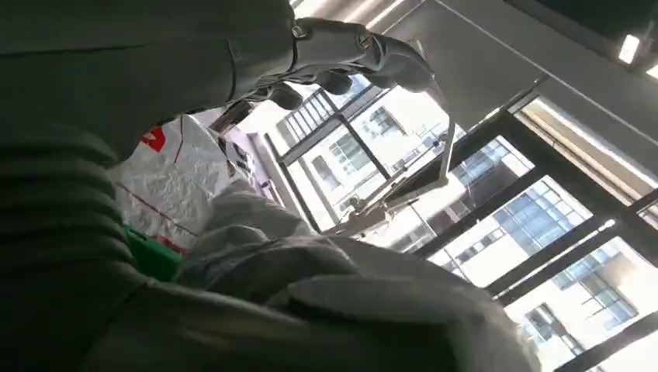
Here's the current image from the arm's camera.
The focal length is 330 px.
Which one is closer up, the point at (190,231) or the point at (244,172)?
point at (190,231)
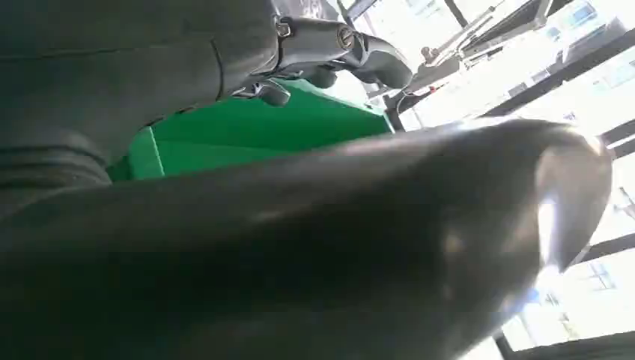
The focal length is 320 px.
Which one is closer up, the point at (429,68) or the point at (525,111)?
point at (429,68)
